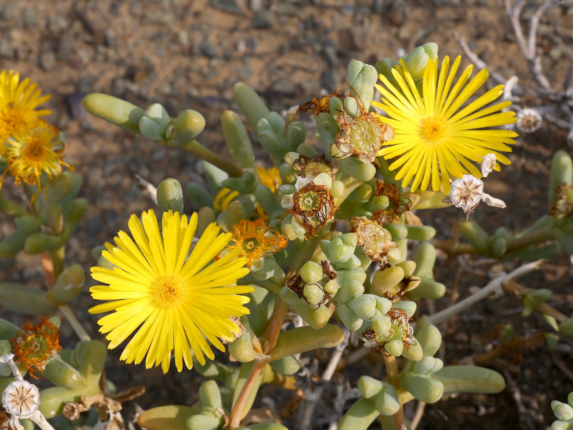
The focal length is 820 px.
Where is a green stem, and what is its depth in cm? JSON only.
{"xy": [213, 158], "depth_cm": 25.6}
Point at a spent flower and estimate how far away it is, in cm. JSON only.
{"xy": [253, 241], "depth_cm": 20.9}
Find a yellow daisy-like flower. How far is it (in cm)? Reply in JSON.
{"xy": [170, 291], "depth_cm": 21.1}
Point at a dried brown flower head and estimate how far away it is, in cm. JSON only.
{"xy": [360, 135], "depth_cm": 20.2}
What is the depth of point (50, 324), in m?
0.23
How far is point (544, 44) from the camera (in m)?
0.35
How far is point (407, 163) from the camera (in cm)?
21.3
